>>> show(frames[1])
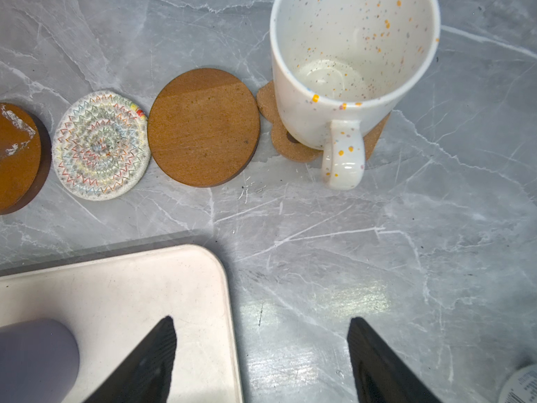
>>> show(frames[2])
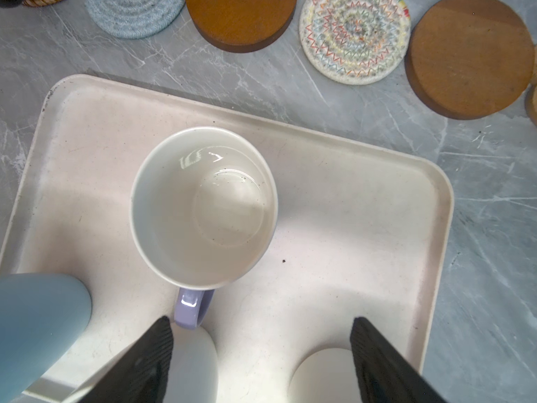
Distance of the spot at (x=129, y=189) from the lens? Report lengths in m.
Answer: ~0.223 meters
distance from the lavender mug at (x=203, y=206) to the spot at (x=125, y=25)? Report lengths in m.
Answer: ~0.185 meters
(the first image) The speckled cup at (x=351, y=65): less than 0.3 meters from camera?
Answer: yes
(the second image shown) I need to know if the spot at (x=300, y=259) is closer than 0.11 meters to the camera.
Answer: no
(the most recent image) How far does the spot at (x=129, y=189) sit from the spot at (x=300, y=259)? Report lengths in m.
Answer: ~0.173 meters
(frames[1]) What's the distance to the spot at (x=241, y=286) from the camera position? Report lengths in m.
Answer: ~0.217 meters
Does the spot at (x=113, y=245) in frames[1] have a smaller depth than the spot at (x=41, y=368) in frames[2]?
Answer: no
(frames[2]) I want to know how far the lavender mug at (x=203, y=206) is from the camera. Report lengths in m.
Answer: ~0.221 meters
